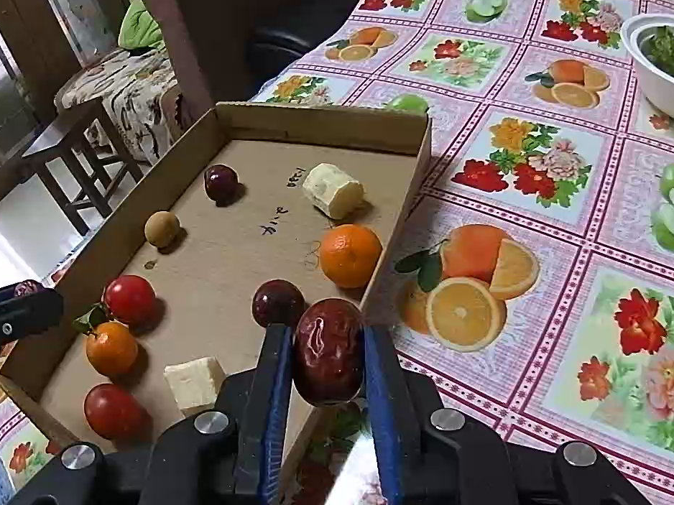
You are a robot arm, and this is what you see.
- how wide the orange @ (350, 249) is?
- 3.3 centimetres.
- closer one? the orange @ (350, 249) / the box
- The orange.
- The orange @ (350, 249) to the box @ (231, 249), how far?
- 10.2 centimetres.
